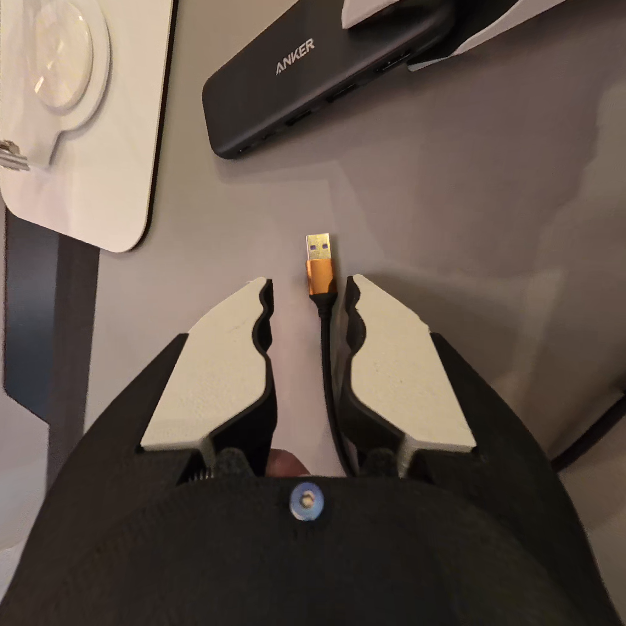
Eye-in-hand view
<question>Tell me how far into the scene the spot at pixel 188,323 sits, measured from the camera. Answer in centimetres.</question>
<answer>18.6 centimetres</answer>
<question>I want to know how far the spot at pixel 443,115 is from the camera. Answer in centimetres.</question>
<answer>12.0 centimetres</answer>
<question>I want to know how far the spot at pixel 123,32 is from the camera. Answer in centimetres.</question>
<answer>16.4 centimetres</answer>
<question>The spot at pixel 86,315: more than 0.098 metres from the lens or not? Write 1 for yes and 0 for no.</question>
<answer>1</answer>
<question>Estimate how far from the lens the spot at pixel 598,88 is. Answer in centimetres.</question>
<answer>10.2 centimetres</answer>
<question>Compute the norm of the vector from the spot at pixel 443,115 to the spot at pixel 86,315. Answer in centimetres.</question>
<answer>26.8 centimetres</answer>
